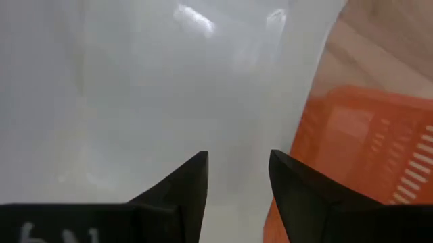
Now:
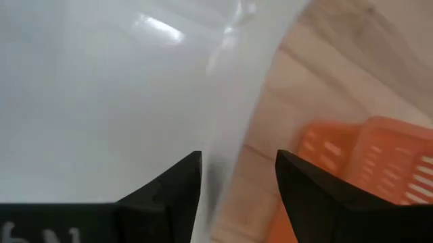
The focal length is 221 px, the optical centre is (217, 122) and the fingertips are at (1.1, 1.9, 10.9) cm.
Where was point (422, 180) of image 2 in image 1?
[425, 148]
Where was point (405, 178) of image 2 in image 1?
[410, 147]
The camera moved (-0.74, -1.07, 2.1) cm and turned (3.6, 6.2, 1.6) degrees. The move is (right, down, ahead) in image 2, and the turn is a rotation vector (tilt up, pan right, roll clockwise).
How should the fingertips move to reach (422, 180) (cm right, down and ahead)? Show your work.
In image 1: (425, 148)
Lens distortion: small
Corrected for the turn = (425, 148) rotated by (-3.6, -6.2, -1.6) degrees = (386, 154)
Disparity in x = 386 - 422 = -36 px
Pixels from centre = 386 - 217 = 169 px
Depth = (focal length · move right - pixels from centre · move ahead) / disparity = (221 · (-0.74) - 169 · 2.1) / (-36) = (-163.54 - 354.9) / (-36) = -518.44 / (-36) = 14.4 cm
Right of the camera ≈ 13.6 cm
Down from the camera ≈ 3.9 cm
From the fingertips = (right, down, depth) - fingertips = (13.6, 3.9, 14.4) - (1.1, 1.9, 10.9) = (12.5, 2.0, 3.5) cm
Would the fingertips close on that exact spot? no
